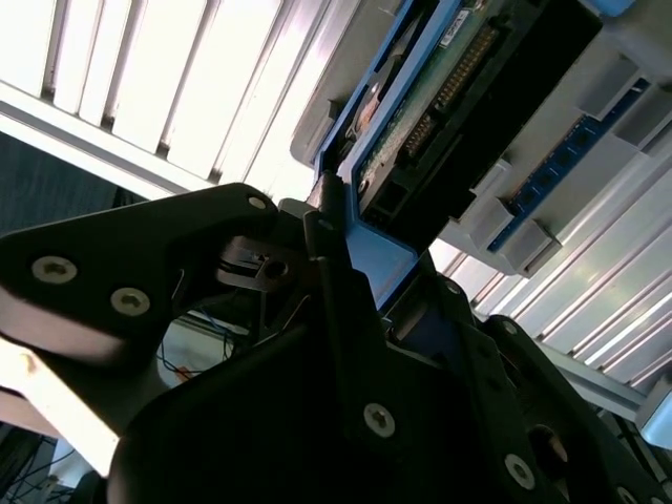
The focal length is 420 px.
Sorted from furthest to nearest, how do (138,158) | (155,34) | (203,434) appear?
(138,158)
(155,34)
(203,434)

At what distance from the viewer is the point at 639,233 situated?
32.0cm

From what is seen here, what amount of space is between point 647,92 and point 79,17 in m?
0.356

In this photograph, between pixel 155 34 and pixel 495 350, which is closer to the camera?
pixel 495 350

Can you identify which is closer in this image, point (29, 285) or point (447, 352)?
point (29, 285)

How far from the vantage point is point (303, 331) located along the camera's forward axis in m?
0.083

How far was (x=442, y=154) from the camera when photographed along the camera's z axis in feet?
0.372

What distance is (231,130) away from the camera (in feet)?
0.943

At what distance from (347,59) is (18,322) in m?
0.240

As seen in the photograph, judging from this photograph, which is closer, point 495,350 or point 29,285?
point 29,285

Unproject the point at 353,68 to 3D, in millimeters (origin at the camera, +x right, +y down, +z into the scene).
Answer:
(12, -113, 259)

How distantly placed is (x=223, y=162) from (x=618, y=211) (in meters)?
0.298

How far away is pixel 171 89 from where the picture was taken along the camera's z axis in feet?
0.897

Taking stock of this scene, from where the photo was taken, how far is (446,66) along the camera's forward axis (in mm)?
110

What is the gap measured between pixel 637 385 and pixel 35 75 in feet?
1.894

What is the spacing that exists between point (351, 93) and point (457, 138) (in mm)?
171

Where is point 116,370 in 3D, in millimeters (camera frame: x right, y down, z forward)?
(-35, 19, 66)

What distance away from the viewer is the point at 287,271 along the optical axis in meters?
0.109

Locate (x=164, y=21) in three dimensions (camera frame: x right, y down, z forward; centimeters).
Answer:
(-10.4, -14.0, 25.2)

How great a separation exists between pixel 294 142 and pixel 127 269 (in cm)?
22.7

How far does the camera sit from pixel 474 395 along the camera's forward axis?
0.079 m

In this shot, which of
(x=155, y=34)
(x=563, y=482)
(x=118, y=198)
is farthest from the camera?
(x=118, y=198)

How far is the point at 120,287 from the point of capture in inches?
2.75
